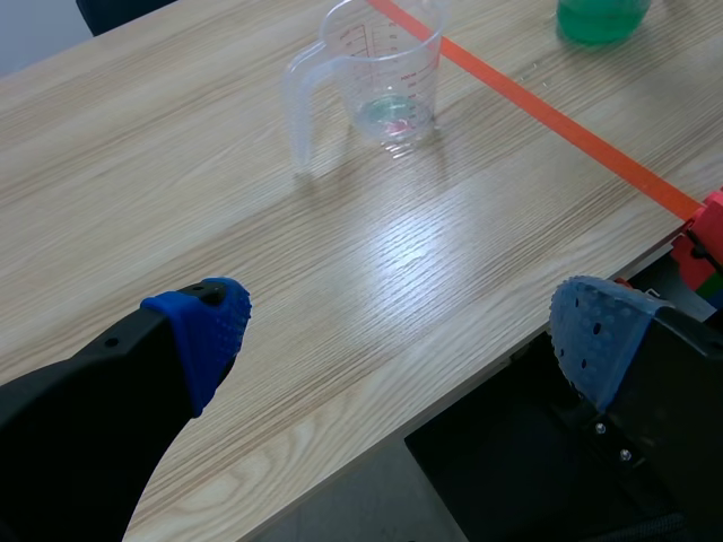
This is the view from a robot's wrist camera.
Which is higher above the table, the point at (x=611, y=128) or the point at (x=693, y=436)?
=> It's the point at (x=693, y=436).
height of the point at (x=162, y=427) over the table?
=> Its height is 180 millimeters.
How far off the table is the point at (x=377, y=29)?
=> Its height is 60 millimeters.
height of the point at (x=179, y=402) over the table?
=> It's 178 millimeters up.
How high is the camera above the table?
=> It's 263 millimeters up.
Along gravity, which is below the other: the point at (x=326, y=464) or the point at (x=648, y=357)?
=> The point at (x=326, y=464) is lower.
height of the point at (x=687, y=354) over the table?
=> Its height is 181 millimeters.
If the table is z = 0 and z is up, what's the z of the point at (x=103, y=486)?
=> Its height is 191 millimeters.
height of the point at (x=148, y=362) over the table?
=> Its height is 192 millimeters.
